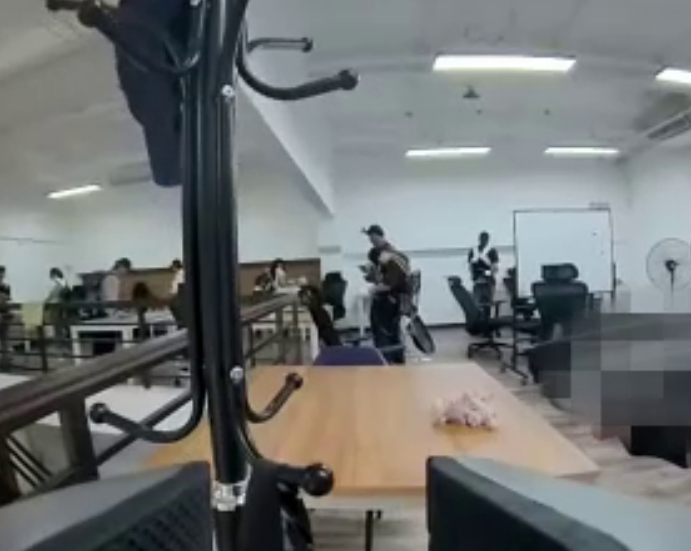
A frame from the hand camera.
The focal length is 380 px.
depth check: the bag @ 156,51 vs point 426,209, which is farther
point 426,209
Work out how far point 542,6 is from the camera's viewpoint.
roughly 2.9 m
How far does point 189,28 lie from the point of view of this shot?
roughly 0.3 m
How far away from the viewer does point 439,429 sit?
roughly 0.9 m
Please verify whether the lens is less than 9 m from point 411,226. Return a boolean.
true
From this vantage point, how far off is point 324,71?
roughly 4.0 m
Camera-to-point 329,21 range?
roughly 3.1 m
